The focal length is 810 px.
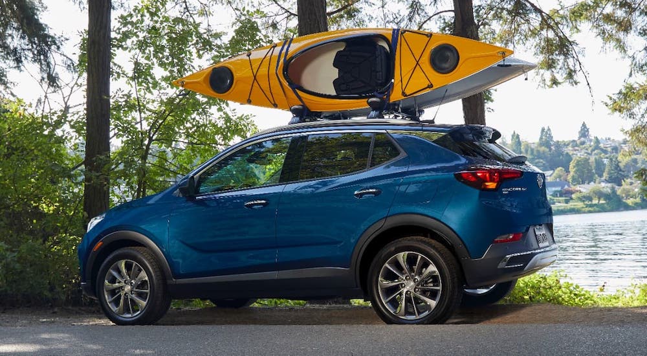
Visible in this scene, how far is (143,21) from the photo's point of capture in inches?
539

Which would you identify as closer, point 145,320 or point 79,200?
point 145,320

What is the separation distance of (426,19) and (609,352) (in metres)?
14.0

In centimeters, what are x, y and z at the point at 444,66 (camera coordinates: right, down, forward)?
(139, -129, 929)

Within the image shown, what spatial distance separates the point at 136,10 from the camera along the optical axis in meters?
13.8

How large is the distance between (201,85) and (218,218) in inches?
144

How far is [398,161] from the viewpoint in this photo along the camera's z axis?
283 inches

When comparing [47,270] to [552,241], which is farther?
[47,270]

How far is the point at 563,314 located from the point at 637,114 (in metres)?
16.4

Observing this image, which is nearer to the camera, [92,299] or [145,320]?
[145,320]

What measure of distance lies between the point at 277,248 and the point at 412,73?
281 cm

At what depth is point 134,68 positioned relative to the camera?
44.3 ft

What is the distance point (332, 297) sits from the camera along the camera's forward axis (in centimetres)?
752

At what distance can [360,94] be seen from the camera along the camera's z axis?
9383mm

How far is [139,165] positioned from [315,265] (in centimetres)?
612

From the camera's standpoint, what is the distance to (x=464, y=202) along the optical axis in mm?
6766

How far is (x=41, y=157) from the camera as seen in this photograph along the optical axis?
12367 millimetres

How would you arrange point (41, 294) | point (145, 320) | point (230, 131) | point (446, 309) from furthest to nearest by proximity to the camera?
point (230, 131) > point (41, 294) > point (145, 320) > point (446, 309)

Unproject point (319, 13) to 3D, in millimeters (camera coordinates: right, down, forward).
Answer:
(-66, -2593, 12734)

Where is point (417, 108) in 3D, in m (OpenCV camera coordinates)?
(1.12, -0.83, 9.58)

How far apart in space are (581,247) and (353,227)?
38.1 meters

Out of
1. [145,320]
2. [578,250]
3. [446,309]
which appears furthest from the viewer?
[578,250]

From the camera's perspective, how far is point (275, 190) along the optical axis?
7684mm
